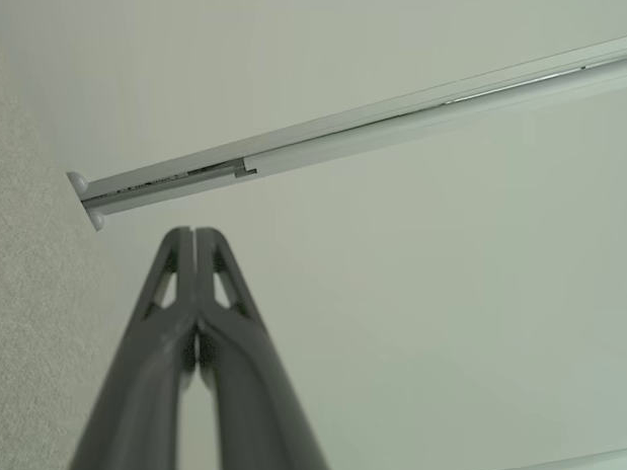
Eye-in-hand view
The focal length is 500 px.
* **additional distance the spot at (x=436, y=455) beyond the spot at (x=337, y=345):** 28 cm
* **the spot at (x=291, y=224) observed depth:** 86 cm
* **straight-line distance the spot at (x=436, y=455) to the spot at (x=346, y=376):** 39 cm
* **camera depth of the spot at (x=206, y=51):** 67 cm
